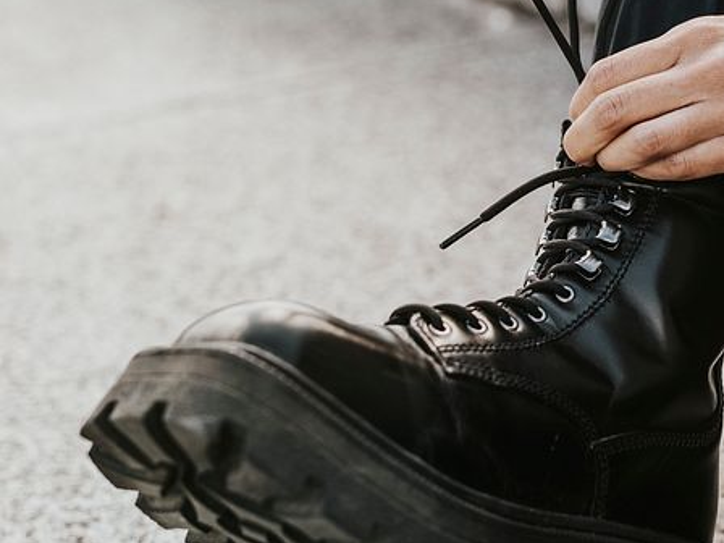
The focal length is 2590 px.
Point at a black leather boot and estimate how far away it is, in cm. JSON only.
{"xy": [477, 437], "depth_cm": 104.5}
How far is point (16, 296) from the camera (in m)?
1.62
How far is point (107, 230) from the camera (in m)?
1.74
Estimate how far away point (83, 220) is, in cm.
176.0
